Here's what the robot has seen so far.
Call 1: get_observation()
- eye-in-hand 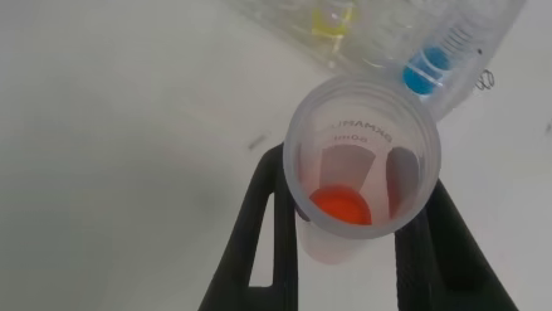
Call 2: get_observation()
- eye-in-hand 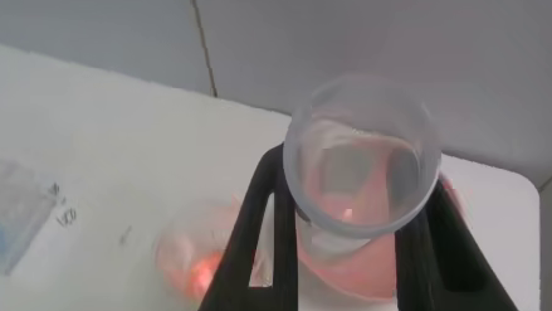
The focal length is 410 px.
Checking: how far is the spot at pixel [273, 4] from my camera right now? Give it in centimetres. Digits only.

36.8

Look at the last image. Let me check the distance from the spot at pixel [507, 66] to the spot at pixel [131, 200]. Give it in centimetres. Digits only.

38.1

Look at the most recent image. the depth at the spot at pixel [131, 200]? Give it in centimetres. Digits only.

43.2

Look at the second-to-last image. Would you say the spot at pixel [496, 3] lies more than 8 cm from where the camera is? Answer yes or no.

yes

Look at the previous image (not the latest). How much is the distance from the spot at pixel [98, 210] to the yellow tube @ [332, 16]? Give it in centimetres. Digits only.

21.6

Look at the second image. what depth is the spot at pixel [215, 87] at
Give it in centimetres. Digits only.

49.1

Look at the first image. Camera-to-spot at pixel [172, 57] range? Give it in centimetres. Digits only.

31.2

